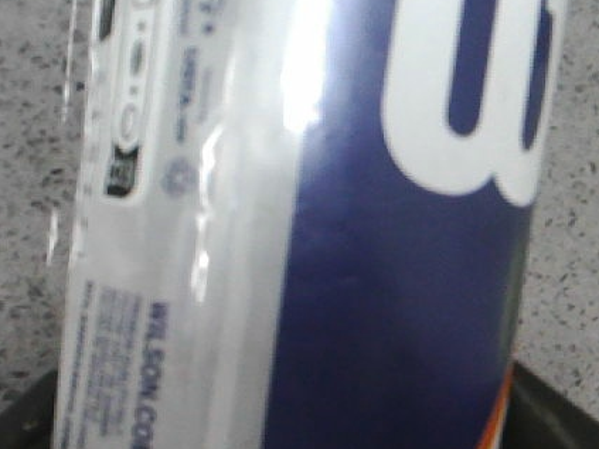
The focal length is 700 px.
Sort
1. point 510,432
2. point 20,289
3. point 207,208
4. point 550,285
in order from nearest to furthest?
1. point 207,208
2. point 510,432
3. point 20,289
4. point 550,285

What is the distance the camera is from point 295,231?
2.72 inches

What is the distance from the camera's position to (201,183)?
0.069 m

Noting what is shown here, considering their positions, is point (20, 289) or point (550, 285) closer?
point (20, 289)

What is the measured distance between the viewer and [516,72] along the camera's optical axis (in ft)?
0.256

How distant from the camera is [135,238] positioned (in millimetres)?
72

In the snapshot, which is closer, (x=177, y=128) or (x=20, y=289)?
(x=177, y=128)

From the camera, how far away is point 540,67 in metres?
0.081

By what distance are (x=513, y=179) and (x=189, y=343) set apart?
0.041 meters

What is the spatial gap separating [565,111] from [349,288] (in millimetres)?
135

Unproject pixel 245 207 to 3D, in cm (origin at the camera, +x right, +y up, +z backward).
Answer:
(-0.5, 0.2, -6.9)

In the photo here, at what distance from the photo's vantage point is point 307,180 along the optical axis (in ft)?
0.226

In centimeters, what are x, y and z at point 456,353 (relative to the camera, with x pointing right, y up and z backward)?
(1.7, -1.4, -7.8)

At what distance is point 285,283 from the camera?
0.227ft

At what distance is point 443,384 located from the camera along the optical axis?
0.077 metres

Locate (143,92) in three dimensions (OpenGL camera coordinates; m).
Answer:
(-0.016, 0.014, -0.072)

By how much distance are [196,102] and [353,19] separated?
17mm

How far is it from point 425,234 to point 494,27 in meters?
0.023

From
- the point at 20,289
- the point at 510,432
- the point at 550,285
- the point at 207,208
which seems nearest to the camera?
the point at 207,208

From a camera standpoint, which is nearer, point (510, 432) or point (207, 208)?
point (207, 208)

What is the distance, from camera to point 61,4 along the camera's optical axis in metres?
0.134

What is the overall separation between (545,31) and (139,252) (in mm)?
52
